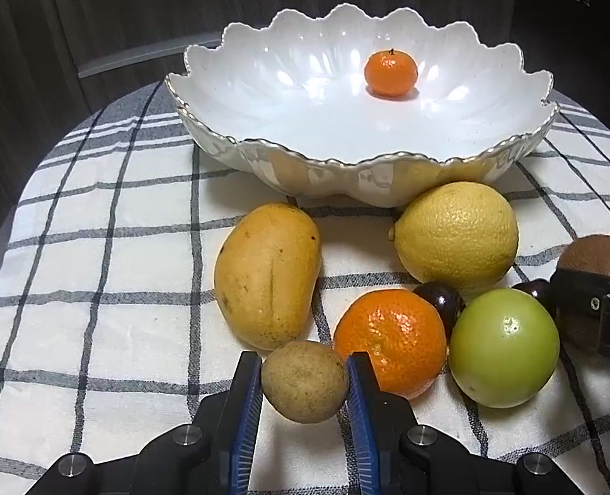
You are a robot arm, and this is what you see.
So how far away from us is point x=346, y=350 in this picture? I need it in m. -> 0.140 meters
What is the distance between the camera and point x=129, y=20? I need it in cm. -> 64.4 centimeters
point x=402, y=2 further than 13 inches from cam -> yes
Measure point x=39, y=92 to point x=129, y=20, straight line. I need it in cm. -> 28.8 centimeters
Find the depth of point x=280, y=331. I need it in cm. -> 16.2 centimeters
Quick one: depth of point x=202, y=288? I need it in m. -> 0.200 meters
